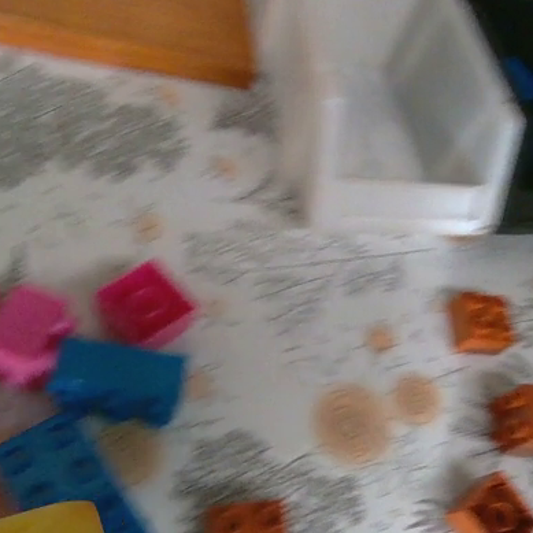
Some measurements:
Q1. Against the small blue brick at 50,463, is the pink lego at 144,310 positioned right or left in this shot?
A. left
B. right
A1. B

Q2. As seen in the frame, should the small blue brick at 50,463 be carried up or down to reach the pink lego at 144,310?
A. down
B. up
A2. B

